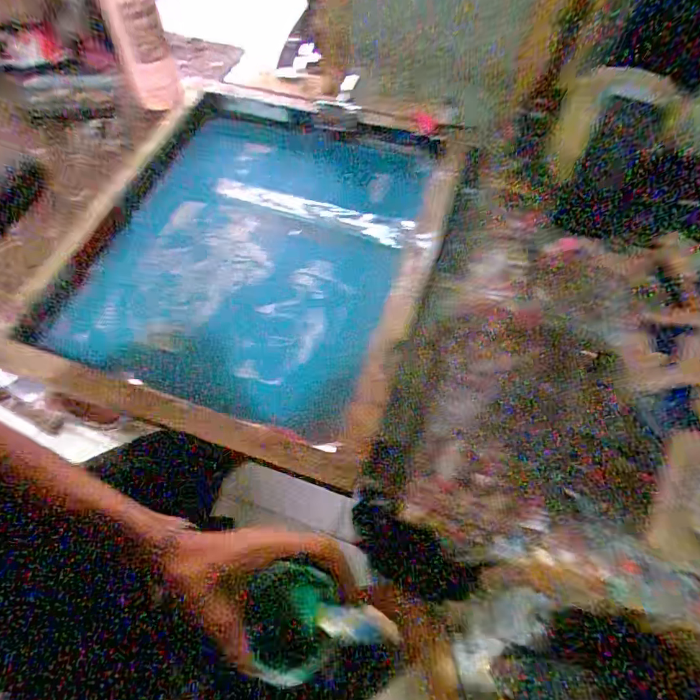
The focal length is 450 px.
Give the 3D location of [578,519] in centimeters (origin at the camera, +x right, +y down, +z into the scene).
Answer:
(21.5, 16.0, 44.1)

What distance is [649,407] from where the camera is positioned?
50.5 cm

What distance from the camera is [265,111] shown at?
2.400 feet

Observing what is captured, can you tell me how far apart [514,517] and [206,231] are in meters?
0.529

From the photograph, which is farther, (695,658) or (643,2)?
(643,2)

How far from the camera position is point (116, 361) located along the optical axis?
1.686 ft

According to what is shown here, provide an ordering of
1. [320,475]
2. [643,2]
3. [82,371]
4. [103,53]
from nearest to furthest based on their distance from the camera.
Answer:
[320,475]
[82,371]
[643,2]
[103,53]

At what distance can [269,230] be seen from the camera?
25.20 inches

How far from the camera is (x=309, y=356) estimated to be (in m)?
0.530

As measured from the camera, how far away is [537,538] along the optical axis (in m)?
0.439

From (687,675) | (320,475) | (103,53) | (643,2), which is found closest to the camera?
(320,475)

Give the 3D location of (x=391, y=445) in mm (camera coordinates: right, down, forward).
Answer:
(43, 100, 478)

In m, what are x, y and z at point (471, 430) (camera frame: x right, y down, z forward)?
(0.129, 0.087, 0.493)

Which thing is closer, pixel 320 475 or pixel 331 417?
pixel 320 475

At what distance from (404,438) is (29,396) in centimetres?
40.9

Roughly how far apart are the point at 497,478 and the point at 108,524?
14.22 inches

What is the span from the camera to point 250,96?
0.734 m

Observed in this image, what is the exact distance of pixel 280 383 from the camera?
52.0 centimetres

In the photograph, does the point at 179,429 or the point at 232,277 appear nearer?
the point at 179,429

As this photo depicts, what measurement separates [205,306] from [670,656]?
27.67 inches

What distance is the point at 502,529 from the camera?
0.441 m

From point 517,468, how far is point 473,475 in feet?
0.151

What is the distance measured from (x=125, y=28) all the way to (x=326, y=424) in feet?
2.247
